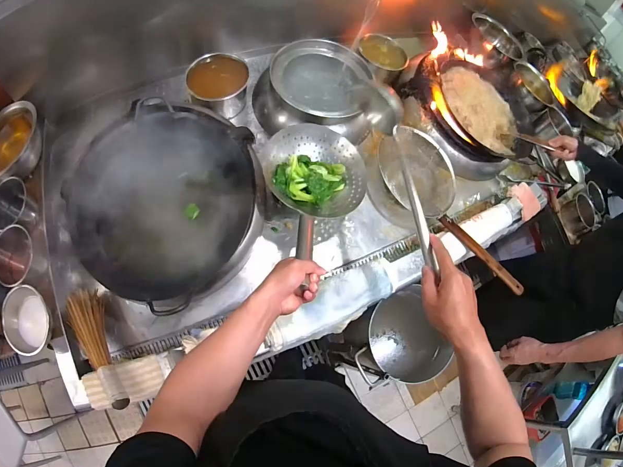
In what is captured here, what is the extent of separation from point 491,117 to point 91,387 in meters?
1.432

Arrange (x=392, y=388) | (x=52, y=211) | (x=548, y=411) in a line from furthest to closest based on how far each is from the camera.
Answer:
(x=392, y=388) → (x=548, y=411) → (x=52, y=211)

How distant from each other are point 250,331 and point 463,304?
0.321 meters

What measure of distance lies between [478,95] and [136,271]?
3.841ft

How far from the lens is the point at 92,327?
59.7 centimetres

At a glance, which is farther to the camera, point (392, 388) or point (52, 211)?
point (392, 388)

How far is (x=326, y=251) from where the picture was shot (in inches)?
33.24

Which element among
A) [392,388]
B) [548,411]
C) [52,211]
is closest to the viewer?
[52,211]

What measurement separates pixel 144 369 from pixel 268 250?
436mm

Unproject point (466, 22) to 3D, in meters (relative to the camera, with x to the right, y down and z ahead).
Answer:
(0.741, -0.993, 1.148)

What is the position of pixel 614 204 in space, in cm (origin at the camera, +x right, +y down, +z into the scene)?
(151.4, -11.4, 105.5)

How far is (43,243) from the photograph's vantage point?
652 mm

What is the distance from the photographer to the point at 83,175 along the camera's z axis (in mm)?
561

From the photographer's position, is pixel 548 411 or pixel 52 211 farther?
pixel 548 411

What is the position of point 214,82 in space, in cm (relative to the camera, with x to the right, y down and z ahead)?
(-28.9, -44.2, 83.9)

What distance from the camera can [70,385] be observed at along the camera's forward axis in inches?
21.74

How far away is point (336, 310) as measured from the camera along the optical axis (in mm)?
699

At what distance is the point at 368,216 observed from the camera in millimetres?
913

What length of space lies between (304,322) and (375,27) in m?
1.178

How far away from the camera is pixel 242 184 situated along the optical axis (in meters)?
0.674

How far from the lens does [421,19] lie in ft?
3.769

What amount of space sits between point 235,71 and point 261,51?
0.191m
